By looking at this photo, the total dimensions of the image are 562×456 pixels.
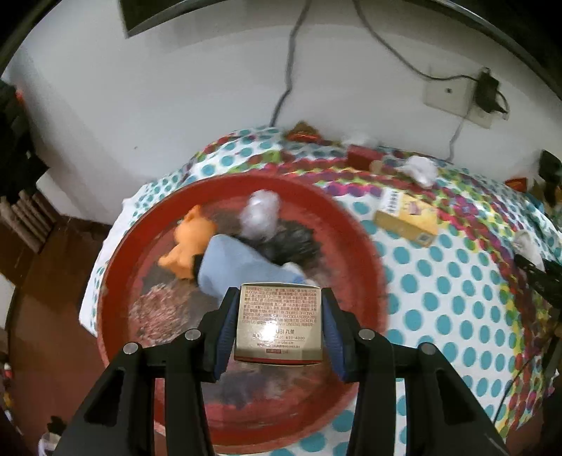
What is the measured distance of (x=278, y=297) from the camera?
0.360 feet

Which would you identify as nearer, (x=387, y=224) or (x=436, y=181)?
(x=387, y=224)

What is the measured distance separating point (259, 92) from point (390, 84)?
0.247 m

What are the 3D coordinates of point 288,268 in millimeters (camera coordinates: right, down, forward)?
(8, 30, 212)

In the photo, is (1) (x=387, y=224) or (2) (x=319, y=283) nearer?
(2) (x=319, y=283)

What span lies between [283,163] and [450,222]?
0.962 feet

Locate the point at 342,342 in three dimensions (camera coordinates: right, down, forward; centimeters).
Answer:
(2.3, 3.9, 7.2)

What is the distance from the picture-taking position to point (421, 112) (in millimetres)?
290

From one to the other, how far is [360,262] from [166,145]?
1.860 ft

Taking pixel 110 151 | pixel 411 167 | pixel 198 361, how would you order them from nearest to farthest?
1. pixel 198 361
2. pixel 411 167
3. pixel 110 151

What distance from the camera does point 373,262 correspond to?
19.6cm

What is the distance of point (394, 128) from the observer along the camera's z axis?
1.111 ft

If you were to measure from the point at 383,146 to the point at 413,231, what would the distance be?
234 mm

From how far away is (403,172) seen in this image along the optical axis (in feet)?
1.074

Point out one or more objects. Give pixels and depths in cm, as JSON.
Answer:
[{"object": "small printed box", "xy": [279, 322], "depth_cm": 10.3}, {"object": "orange toy", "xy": [185, 242], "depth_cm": 21.9}, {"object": "red basin", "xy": [358, 231], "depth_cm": 22.0}]

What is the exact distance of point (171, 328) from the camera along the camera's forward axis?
206mm

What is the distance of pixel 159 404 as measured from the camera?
0.481 ft

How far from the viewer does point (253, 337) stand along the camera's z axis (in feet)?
0.324
